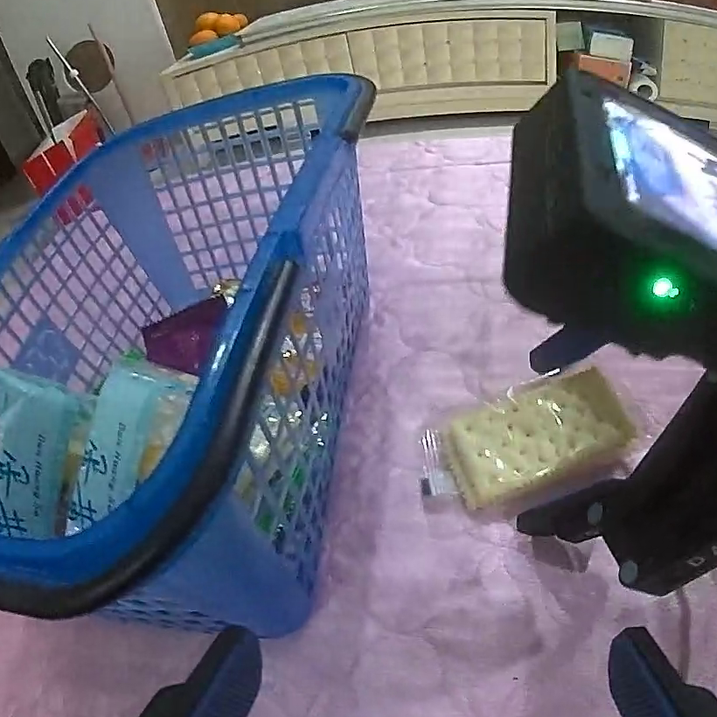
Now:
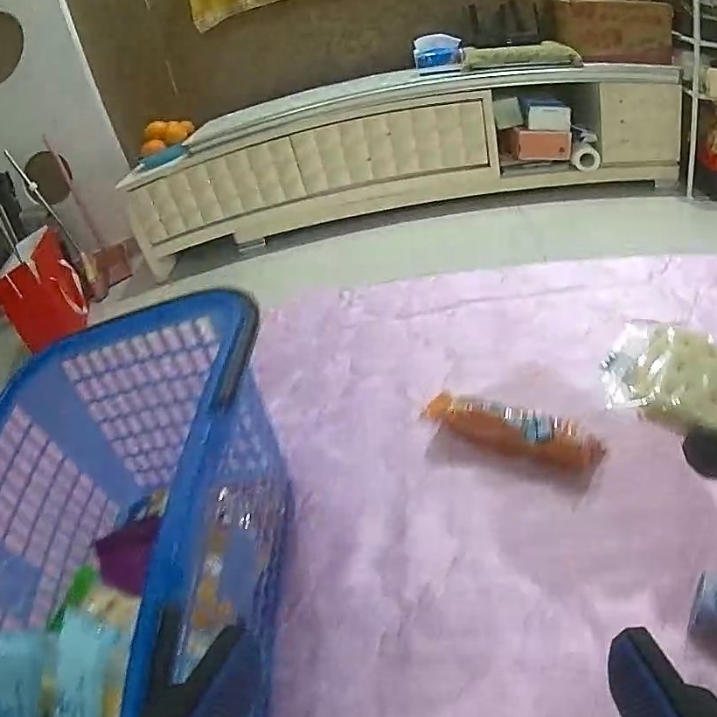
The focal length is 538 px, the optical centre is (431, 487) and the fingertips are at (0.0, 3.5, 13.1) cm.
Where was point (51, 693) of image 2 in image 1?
[77, 458]
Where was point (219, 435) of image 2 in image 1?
[329, 179]
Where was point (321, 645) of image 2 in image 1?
[391, 431]
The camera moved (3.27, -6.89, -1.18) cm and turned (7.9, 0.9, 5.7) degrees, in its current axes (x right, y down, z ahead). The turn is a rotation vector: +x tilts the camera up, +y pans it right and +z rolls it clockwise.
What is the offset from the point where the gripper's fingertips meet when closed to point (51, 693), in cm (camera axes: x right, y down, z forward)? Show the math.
Match in image 1: (77, 458)
Lens distortion: too large to triangulate
Estimated depth ≈ 18.4 cm
Right of the camera ≈ -17.2 cm
Down from the camera ≈ 9.3 cm
Offset = (right, down, depth) - fingertips = (-17.2, 9.3, 18.4) - (0.0, 3.5, 13.1) = (-17.2, 5.8, 5.3) cm
Would the fingertips close on that exact spot? no
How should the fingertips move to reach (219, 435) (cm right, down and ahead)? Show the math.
Match in image 1: (329, 179)
Lens distortion: too large to triangulate
Estimated depth ≈ 17.9 cm
Right of the camera ≈ -7.5 cm
Down from the camera ≈ -1.8 cm
Offset = (right, down, depth) - fingertips = (-7.5, -1.8, 17.9) - (0.0, 3.5, 13.1) = (-7.5, -5.3, 4.8) cm
Would the fingertips close on that exact spot? no
